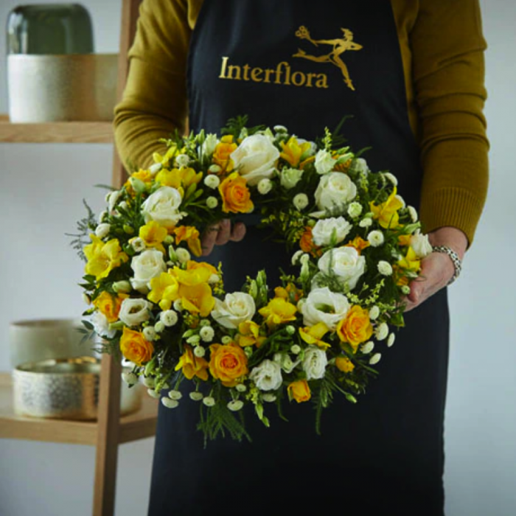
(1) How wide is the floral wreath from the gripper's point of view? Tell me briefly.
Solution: Looks like 0.38 m.
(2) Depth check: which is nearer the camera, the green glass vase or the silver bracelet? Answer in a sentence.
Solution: It's the silver bracelet.
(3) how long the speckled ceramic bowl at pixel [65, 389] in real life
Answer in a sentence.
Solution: That's around 0.21 m.
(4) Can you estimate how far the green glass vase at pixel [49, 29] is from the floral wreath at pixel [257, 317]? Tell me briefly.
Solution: 1.01 m or so.
